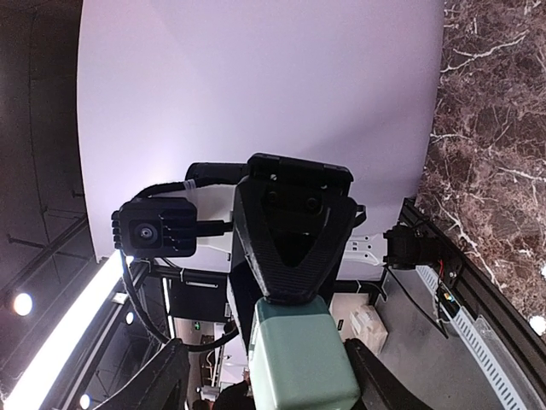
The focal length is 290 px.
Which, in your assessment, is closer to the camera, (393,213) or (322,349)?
(322,349)

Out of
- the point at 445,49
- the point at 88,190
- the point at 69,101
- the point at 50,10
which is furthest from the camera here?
the point at 69,101

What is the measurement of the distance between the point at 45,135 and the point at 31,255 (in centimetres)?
115.7

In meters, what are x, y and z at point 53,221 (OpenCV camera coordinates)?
(-2.185, 0.167, 2.470)

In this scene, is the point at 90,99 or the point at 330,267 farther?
the point at 90,99

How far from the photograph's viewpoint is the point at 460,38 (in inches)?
18.44

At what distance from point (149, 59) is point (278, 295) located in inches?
27.29

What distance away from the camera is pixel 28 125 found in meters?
1.934

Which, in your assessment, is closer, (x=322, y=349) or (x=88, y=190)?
(x=322, y=349)

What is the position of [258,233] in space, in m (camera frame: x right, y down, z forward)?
(-0.003, 0.012, 0.129)

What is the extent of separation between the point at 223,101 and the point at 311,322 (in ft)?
2.090

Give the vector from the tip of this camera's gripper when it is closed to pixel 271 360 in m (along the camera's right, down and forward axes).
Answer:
(0.002, -0.006, -0.016)

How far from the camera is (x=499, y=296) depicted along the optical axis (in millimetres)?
359

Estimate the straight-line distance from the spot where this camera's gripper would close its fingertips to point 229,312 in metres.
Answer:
0.927

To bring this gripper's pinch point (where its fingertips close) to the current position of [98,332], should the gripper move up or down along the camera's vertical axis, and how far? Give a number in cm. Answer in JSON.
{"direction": "down", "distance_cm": 22.5}

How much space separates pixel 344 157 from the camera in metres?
0.703

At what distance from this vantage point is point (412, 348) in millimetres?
596

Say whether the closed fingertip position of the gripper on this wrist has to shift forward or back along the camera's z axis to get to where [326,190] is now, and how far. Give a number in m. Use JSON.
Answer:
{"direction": "forward", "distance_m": 0.078}

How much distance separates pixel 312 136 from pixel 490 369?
24.35 inches

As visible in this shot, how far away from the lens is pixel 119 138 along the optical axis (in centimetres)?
68.5

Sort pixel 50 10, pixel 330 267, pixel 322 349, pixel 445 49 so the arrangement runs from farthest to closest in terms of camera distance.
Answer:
pixel 50 10 → pixel 445 49 → pixel 330 267 → pixel 322 349

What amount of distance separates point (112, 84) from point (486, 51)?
84.2cm

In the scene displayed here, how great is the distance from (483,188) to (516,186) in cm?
8.6

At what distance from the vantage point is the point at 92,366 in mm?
455

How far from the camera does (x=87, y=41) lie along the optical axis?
1.887 feet

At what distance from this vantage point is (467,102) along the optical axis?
0.477 meters

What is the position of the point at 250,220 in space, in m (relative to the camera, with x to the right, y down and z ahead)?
(-0.007, 0.007, 0.135)
